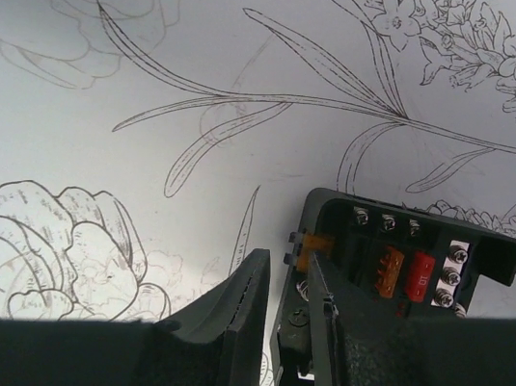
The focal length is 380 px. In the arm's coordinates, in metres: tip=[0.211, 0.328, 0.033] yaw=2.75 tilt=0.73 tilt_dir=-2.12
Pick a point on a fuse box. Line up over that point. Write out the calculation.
Fuse box: at (417, 261)
Spot straight below the gripper: (274, 243)
Gap right in the picture ~ 0.055 m
Gap up in the picture ~ -0.002 m
Picture right, in the arm's axes = (cos(yaw), sin(yaw)) = (cos(2.75), sin(2.75)) = (-0.924, 0.382)
Picture up, in the arm's axes = (-sin(yaw), cos(yaw)) = (-0.382, -0.924)
Move = gap right * picture right + gap up * picture up = 0.055 * (-0.924, 0.382) + (-0.002) * (-0.382, -0.924) = (-0.050, 0.023) m
New position = tip + move = (0.211, 0.328) + (-0.050, 0.023) = (0.161, 0.351) m
Length of the move = sqrt((-0.050)**2 + 0.023**2) = 0.055 m
Already lined up (within 0.02 m)? 0.055 >= 0.02, so no
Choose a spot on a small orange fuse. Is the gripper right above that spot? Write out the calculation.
Small orange fuse: at (389, 270)
Spot straight below the gripper: (274, 243)
Gap right in the picture ~ 0.043 m
Gap up in the picture ~ -0.005 m
Picture right, in the arm's axes = (cos(yaw), sin(yaw)) = (cos(2.75), sin(2.75)) = (-0.924, 0.382)
Picture up, in the arm's axes = (-sin(yaw), cos(yaw)) = (-0.382, -0.924)
Move = gap right * picture right + gap up * picture up = 0.043 * (-0.924, 0.382) + (-0.005) * (-0.382, -0.924) = (-0.038, 0.021) m
New position = tip + move = (0.211, 0.328) + (-0.038, 0.021) = (0.173, 0.349) m
Length of the move = sqrt((-0.038)**2 + 0.021**2) = 0.043 m
Lined up (within 0.02 m)? 0.043 >= 0.02, so no
